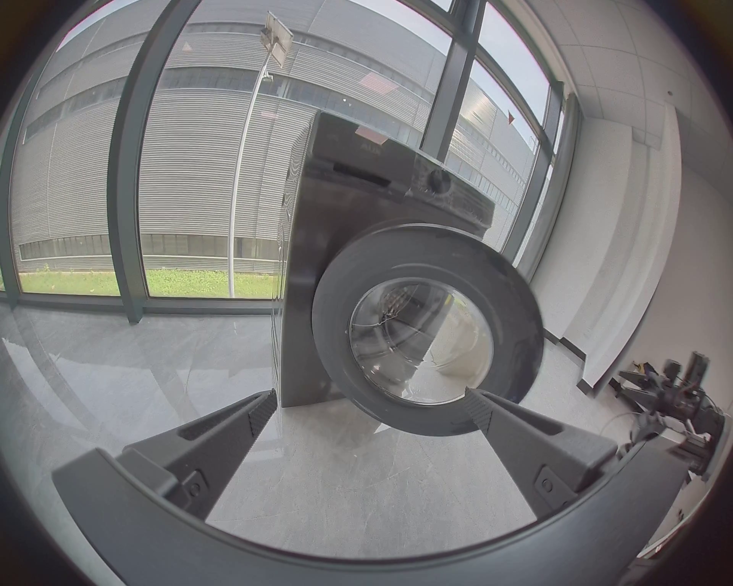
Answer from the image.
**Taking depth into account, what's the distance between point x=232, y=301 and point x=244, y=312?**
roughly 10 centimeters

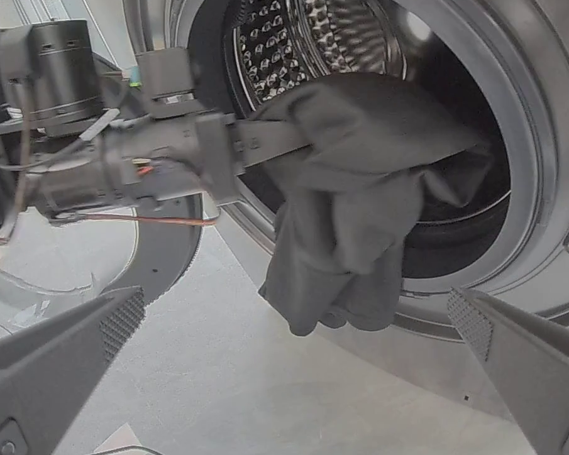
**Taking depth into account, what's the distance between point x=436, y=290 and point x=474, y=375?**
roughly 18 centimeters

